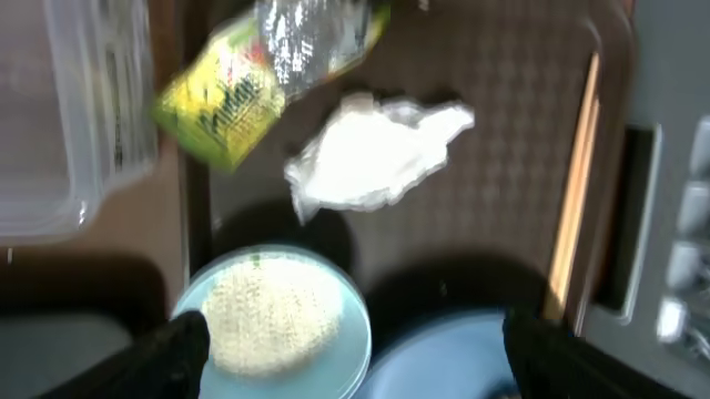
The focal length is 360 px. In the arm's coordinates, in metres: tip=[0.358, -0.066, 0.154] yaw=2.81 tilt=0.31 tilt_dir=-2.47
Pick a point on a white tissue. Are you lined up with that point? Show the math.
White tissue: pixel (375, 151)
Going straight down, the gripper lands at: (318, 205)
Gap right in the picture ≈ 0.036 m
Gap up in the picture ≈ 0.038 m
Picture right, in the arm's axes = (cos(yaw), sin(yaw)) = (cos(2.81), sin(2.81)) = (-0.946, 0.326)
Picture up, in the arm's axes = (-sin(yaw), cos(yaw)) = (-0.326, -0.946)
Move = gap right × picture right + gap up × picture up = 0.036 × (-0.946, 0.326) + 0.038 × (-0.326, -0.946) = (-0.046, -0.024) m
Target = tip + move = (0.358, -0.066) + (-0.046, -0.024) = (0.312, -0.090) m
Length of the move = √((-0.046)² + (-0.024)²) = 0.052 m
Lined up (within 0.02 m)? 0.052 ≥ 0.02, so no
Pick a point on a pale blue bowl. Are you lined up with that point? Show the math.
Pale blue bowl: pixel (328, 380)
Going straight down, the gripper lands at: (318, 205)
Gap right in the picture ≈ 0.005 m
Gap up in the picture ≈ -0.118 m
Picture right, in the arm's axes = (cos(yaw), sin(yaw)) = (cos(2.81), sin(2.81)) = (-0.946, 0.326)
Picture up, in the arm's axes = (-sin(yaw), cos(yaw)) = (-0.326, -0.946)
Move = gap right × picture right + gap up × picture up = 0.005 × (-0.946, 0.326) + (-0.118) × (-0.326, -0.946) = (0.034, 0.113) m
Target = tip + move = (0.358, -0.066) + (0.034, 0.113) = (0.392, 0.047) m
Length of the move = √(0.034² + 0.113²) = 0.118 m
Lined up (within 0.02 m)? 0.118 ≥ 0.02, so no
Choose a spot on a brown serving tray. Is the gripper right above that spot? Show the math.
Brown serving tray: pixel (494, 53)
Going straight down, the gripper lands at: (318, 205)
Gap right in the picture ≈ 0.120 m
Gap up in the picture ≈ 0.103 m
Picture right, in the arm's axes = (cos(yaw), sin(yaw)) = (cos(2.81), sin(2.81)) = (-0.946, 0.326)
Picture up, in the arm's axes = (-sin(yaw), cos(yaw)) = (-0.326, -0.946)
Move = gap right × picture right + gap up × picture up = 0.120 × (-0.946, 0.326) + 0.103 × (-0.326, -0.946) = (-0.147, -0.058) m
Target = tip + move = (0.358, -0.066) + (-0.147, -0.058) = (0.211, -0.124) m
Length of the move = √((-0.147)² + (-0.058)²) = 0.158 m
Lined up (within 0.02 m)? 0.158 ≥ 0.02, so no
